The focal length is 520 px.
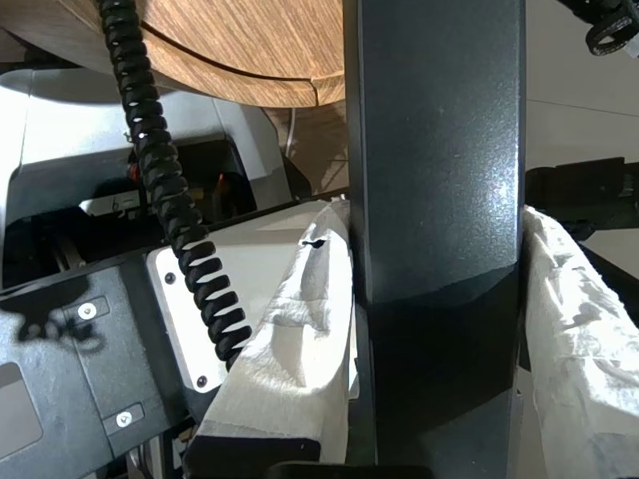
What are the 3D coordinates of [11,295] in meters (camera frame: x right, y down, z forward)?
(-0.198, 0.037, 0.368)

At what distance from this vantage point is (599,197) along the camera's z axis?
1.505 ft

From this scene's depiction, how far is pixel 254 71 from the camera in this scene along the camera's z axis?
304mm

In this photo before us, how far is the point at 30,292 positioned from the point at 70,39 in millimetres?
185

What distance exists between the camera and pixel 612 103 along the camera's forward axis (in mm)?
708

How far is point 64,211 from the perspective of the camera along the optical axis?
1.844ft

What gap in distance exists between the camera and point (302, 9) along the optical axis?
30.7 centimetres

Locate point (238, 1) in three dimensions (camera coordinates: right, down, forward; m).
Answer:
(-0.041, -0.126, 0.284)

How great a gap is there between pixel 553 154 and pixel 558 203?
33.0 cm

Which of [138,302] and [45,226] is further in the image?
[45,226]

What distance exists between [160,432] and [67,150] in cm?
29.8

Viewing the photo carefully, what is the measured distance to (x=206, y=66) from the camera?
0.280m

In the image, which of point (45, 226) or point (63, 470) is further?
point (45, 226)

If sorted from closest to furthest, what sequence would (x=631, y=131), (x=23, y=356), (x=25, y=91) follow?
(x=23, y=356)
(x=25, y=91)
(x=631, y=131)

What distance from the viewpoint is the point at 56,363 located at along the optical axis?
0.375 meters

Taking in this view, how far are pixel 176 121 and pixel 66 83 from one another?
0.382 ft

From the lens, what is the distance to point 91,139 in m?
0.560

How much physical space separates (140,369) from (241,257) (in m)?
0.110

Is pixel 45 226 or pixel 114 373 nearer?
pixel 114 373

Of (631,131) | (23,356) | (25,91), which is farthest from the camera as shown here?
(631,131)

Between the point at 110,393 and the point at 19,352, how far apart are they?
6.3 centimetres

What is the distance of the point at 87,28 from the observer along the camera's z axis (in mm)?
243

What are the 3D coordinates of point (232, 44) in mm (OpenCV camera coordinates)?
(-45, -105, 289)
